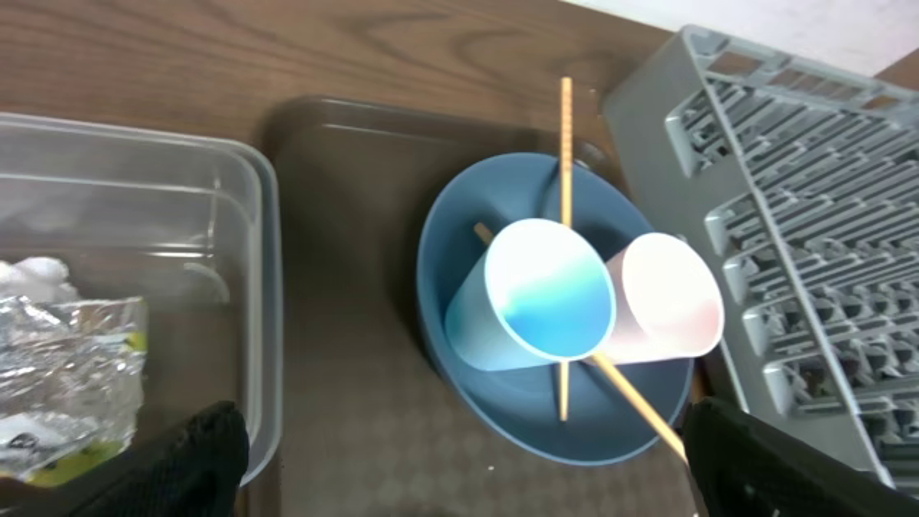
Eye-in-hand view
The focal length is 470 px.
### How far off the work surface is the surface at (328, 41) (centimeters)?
~0.0 cm.

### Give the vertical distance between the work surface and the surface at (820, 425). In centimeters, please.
~7.9 cm.

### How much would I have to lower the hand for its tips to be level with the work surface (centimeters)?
~18.2 cm.

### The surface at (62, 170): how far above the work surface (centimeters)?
~7.2 cm.

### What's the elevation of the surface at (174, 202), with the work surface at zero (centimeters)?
~5.4 cm.

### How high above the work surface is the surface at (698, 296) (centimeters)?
~8.2 cm.

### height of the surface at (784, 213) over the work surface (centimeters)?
~3.4 cm.

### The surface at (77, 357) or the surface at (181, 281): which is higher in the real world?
The surface at (77, 357).

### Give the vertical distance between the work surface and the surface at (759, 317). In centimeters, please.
~6.5 cm.

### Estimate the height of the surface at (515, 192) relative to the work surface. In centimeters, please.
~2.6 cm.

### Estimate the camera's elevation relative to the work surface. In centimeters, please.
~27.4 cm.

